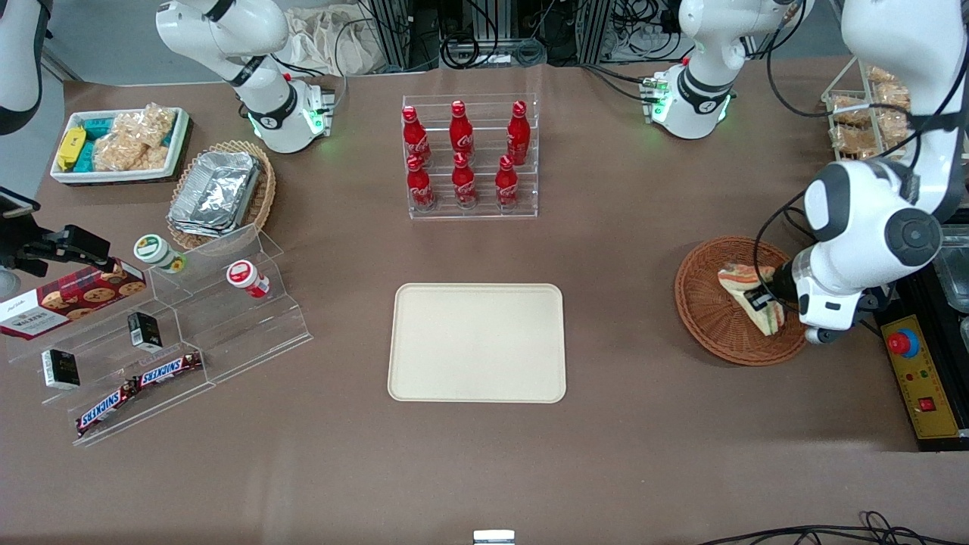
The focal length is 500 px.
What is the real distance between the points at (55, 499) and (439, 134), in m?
1.13
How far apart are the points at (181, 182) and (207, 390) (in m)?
0.49
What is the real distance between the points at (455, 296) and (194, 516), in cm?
67.0
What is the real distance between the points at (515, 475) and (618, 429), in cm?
22.5
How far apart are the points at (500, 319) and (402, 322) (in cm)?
21.7
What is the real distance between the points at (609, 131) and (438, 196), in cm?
46.8
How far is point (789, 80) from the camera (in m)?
1.30
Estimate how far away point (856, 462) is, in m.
0.95
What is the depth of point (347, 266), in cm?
116.5
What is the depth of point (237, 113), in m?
1.34
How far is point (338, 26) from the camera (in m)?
2.14
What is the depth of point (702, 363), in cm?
104.0
